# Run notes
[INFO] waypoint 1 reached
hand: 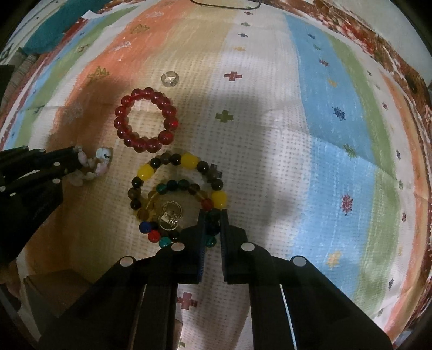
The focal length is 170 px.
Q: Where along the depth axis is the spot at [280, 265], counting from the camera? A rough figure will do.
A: 7 cm
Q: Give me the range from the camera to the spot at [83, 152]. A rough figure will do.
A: 13 cm
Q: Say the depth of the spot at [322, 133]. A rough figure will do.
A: 15 cm
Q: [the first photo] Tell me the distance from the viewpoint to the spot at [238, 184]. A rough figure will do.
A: 13 cm
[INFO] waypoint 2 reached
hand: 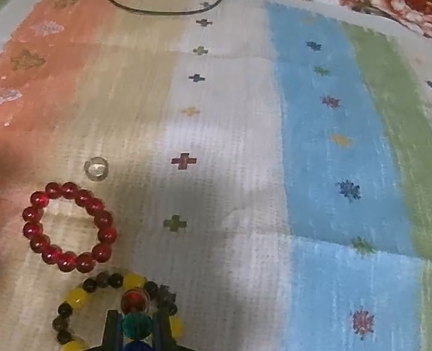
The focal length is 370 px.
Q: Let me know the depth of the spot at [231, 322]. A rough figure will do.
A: 22 cm
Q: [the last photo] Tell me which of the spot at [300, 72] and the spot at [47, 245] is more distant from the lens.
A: the spot at [300, 72]
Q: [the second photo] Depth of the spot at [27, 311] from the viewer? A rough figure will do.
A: 21 cm
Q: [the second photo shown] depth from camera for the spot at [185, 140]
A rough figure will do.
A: 31 cm
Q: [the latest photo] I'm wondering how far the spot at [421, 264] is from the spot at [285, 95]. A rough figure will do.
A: 21 cm
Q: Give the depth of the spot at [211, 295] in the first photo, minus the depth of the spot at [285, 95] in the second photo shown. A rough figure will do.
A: -26 cm
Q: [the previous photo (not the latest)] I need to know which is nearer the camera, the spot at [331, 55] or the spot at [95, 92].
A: the spot at [95, 92]
